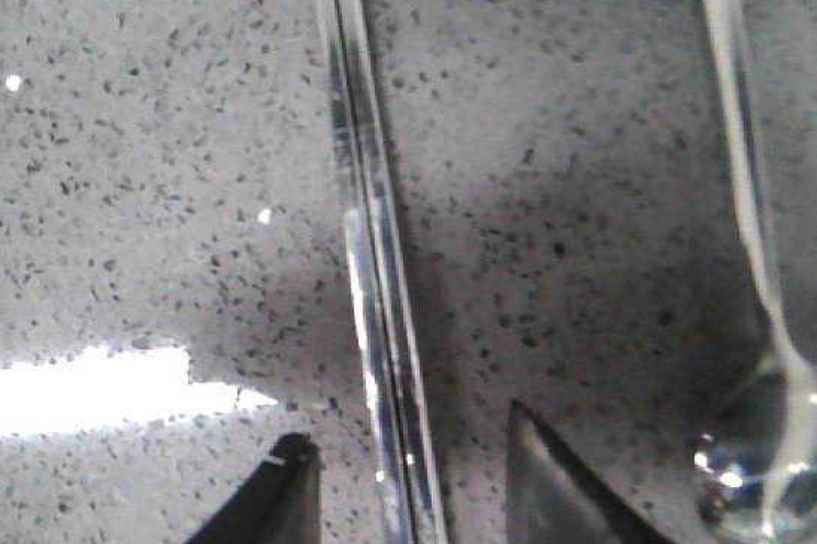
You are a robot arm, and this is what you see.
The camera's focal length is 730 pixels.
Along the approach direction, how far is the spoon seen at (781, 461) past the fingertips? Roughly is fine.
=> About 4cm along the axis.
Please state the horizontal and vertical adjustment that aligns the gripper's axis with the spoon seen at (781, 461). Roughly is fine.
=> It's 8cm to the right and 2cm down in the gripper's frame.
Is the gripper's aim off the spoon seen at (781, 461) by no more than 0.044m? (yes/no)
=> No
